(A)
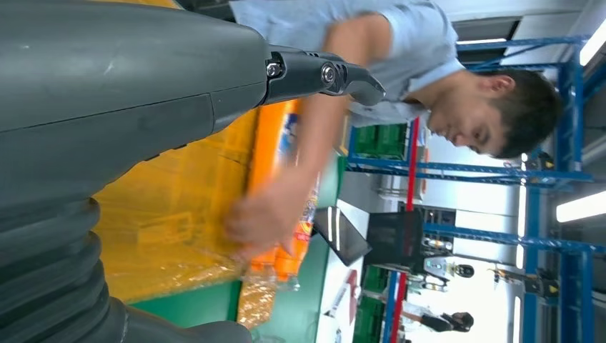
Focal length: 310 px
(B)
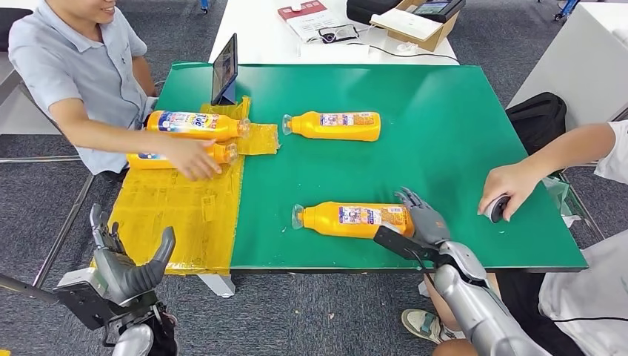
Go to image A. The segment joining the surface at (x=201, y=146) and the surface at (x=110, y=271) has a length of 17 cm.
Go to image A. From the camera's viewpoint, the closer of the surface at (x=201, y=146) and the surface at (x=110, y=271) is the surface at (x=110, y=271).
